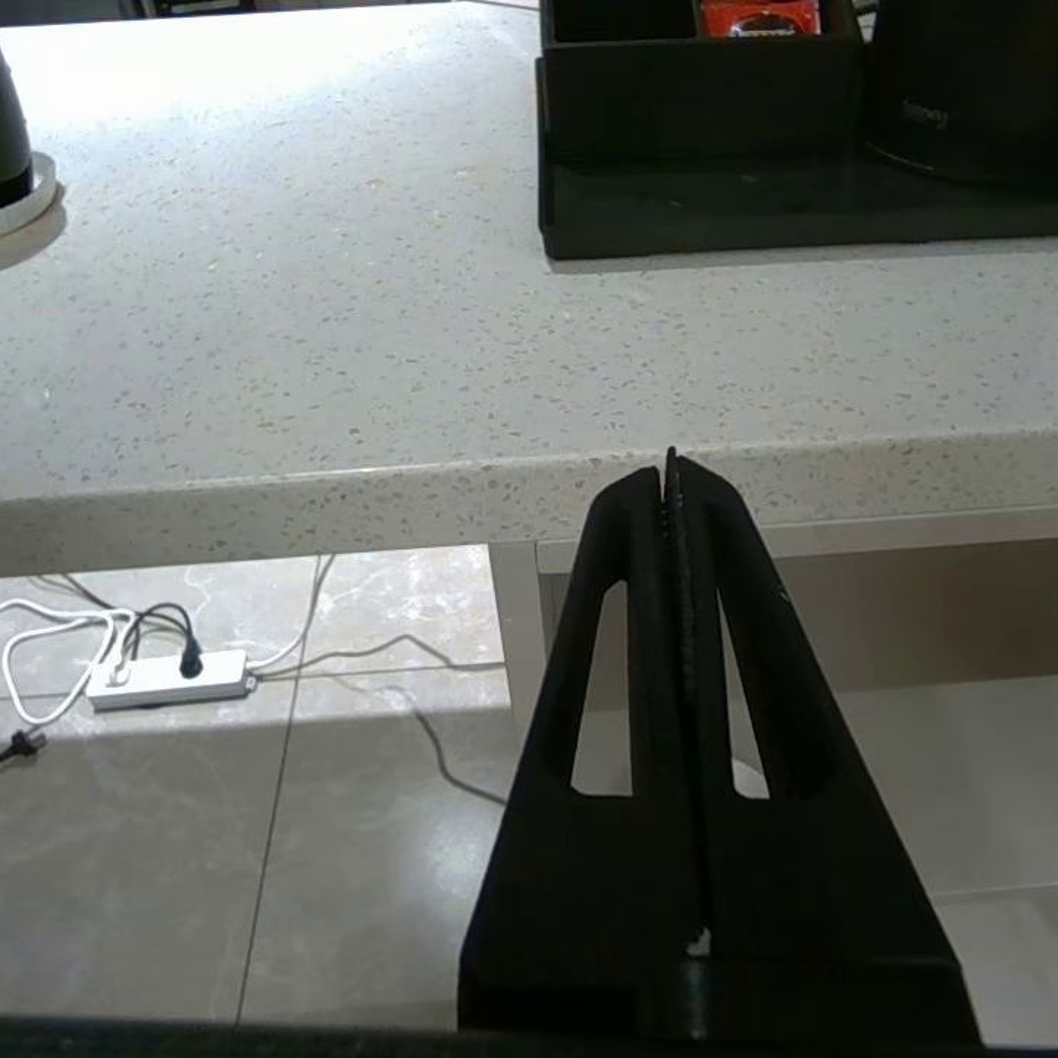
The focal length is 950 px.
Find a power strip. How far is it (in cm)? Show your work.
Location: (143, 685)
Edge pixels: (85, 688), (247, 672)
Size in the image = sqrt((247 - 85)^2 + (688 - 672)^2) = 163 px
Actual size ≈ 22.3 cm
Depth = focal length * actual size / size in the image = 950 * 22.3 / 163 = 130.0 cm
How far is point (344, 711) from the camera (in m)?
1.241
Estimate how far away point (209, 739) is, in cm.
122.3
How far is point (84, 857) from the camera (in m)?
1.128
